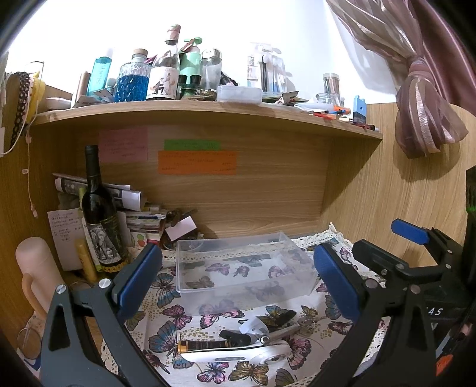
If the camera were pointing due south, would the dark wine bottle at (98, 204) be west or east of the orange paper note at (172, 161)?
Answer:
east
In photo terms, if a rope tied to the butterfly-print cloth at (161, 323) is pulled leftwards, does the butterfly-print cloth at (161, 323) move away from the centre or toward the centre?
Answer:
away from the centre
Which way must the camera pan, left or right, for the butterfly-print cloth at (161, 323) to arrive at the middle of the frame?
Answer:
left
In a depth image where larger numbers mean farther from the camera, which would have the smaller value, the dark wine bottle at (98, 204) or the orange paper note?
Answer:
the dark wine bottle
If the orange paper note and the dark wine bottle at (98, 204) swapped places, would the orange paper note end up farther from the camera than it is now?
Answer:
no
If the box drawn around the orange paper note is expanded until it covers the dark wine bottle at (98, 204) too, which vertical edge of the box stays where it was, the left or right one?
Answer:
right
